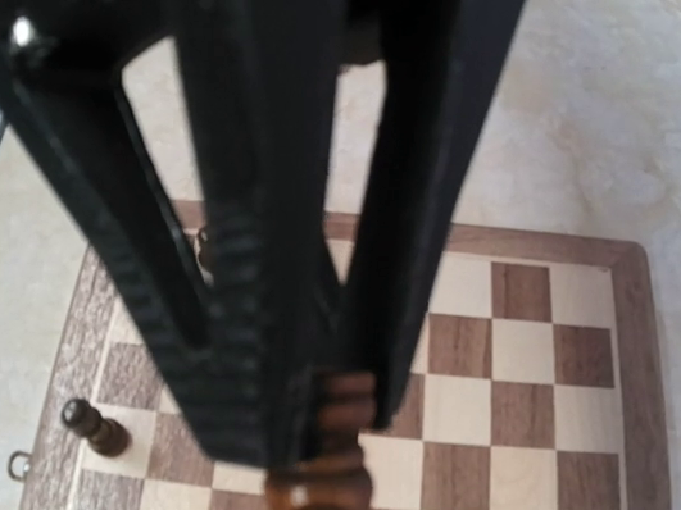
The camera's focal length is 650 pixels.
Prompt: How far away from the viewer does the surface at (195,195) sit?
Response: 365 millimetres

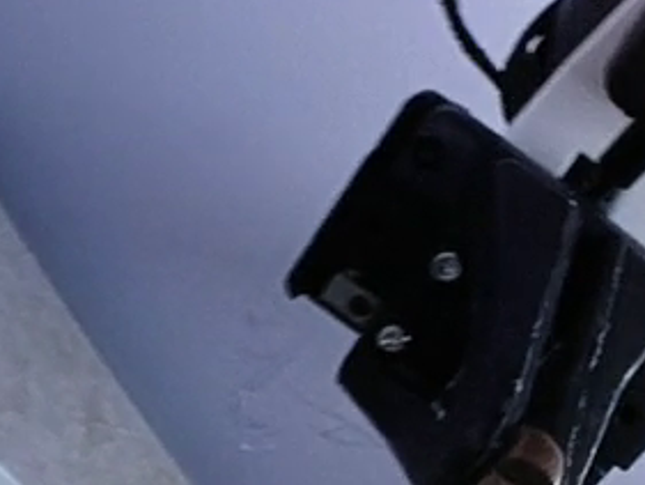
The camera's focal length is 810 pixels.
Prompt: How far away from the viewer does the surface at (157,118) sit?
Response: 716 millimetres

